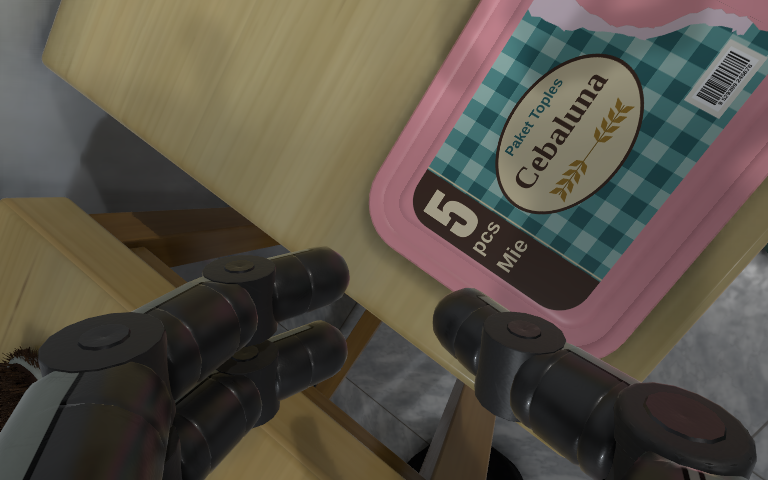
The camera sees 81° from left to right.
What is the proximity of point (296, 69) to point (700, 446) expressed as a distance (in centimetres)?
26.0

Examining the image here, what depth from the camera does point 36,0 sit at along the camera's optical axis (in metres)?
0.318

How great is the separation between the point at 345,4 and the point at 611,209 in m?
0.181

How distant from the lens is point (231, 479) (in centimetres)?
28.9

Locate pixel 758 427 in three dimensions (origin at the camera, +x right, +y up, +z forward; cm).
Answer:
(72.2, -36.2, 86.7)

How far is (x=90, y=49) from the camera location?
1.033ft

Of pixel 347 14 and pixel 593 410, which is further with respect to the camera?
pixel 347 14

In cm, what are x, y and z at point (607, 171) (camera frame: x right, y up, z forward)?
(10.5, 3.2, 21.1)

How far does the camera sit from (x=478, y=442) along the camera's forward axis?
42.0cm

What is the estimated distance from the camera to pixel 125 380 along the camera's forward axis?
0.063 meters

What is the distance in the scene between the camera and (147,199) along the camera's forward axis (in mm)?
530

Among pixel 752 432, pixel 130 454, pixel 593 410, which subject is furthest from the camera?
pixel 752 432

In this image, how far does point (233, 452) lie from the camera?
0.286 metres

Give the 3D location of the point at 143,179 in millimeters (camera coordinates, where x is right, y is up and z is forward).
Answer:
(-270, 68, 506)

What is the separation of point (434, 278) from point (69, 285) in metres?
0.259

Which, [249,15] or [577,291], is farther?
[249,15]

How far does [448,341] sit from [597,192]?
13.8cm

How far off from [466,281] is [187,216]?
1.205 feet

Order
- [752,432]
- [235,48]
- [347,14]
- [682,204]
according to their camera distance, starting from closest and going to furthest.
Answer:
[682,204], [347,14], [235,48], [752,432]

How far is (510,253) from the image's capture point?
22.9 centimetres

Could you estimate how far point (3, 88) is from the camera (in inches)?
13.13

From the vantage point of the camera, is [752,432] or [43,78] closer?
[43,78]

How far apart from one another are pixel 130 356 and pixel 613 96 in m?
0.217
